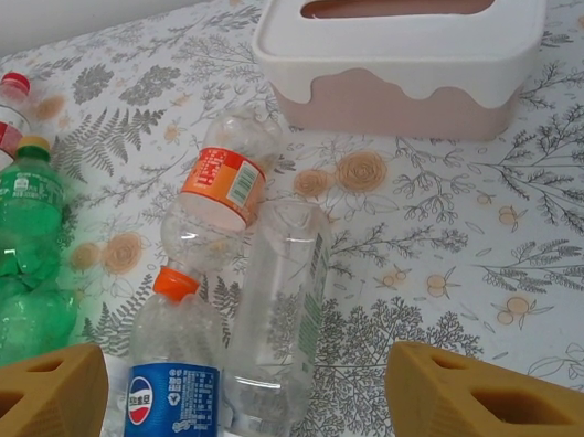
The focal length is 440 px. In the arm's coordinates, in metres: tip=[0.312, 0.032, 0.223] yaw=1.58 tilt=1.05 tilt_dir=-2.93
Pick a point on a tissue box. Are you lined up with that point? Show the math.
Tissue box: pixel (405, 39)
Going straight down, the gripper lands at: (359, 435)
Error right in the picture ≈ 0.072 m
Error up in the picture ≈ 0.224 m
Picture right, in the arm's axes = (cos(yaw), sin(yaw)) = (cos(1.58), sin(1.58)) = (-0.009, 1.000)
Picture up, in the arm's axes = (-sin(yaw), cos(yaw)) = (-1.000, -0.009)
Move = error right · picture right + error up · picture up = 0.072 · (-0.009, 1.000) + 0.224 · (-1.000, -0.009) = (-0.225, 0.070) m
Target = tip + move = (0.312, 0.032) + (-0.225, 0.070) = (0.087, 0.102) m
Distance to move = √((-0.225)² + 0.070²) = 0.236 m
Lined up (within 0.02 m)? 0.236 ≥ 0.02, so no
